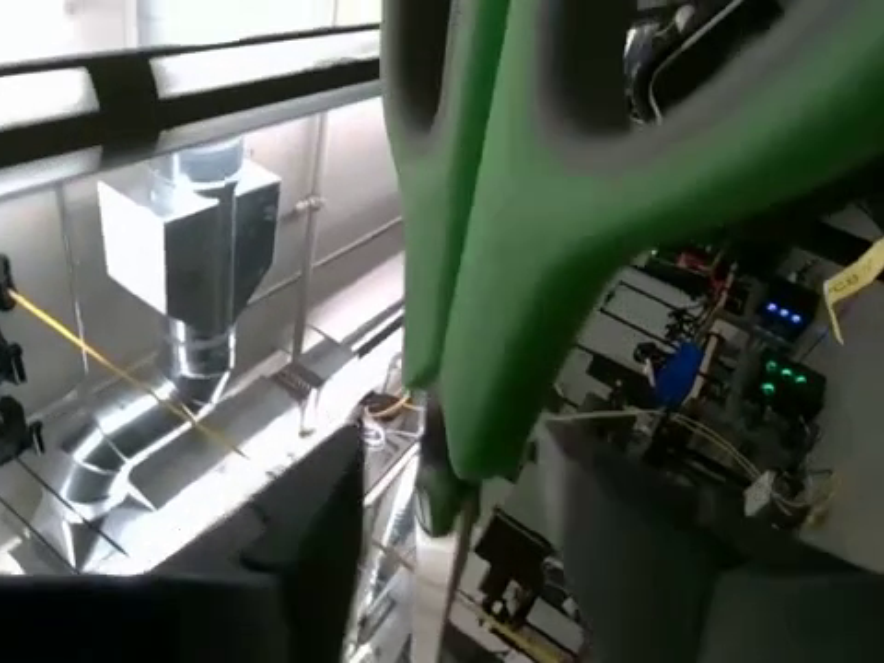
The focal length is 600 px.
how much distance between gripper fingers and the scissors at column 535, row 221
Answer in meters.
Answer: 0.057 metres.
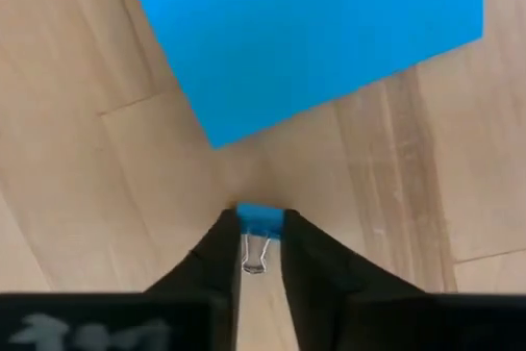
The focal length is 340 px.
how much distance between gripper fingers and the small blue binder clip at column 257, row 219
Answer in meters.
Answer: 0.008 metres.
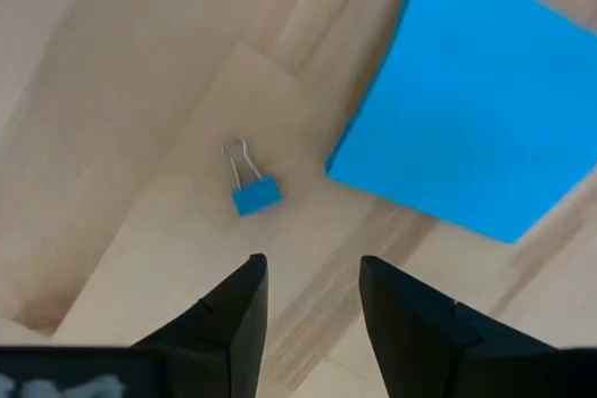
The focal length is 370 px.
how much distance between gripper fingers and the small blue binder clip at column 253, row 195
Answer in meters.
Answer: 0.034 metres.
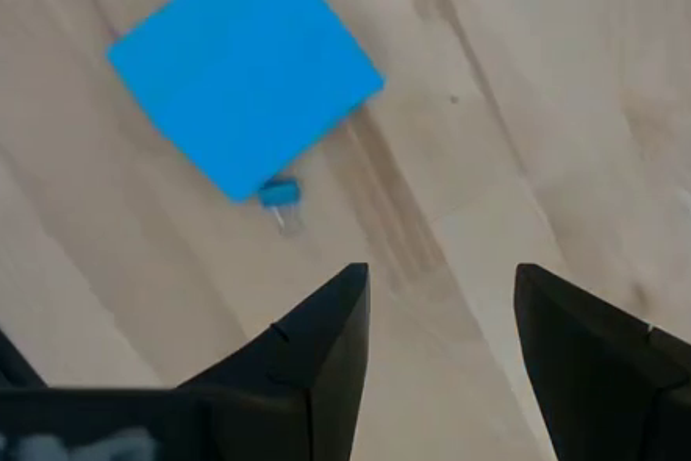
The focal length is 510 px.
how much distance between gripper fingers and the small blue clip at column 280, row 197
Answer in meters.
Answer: 0.117 metres.
